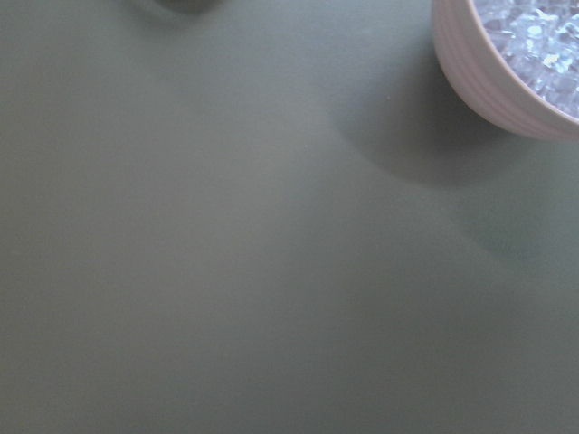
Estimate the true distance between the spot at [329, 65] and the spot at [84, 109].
18cm.
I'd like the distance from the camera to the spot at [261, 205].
31cm.
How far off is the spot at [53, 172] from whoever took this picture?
28cm.
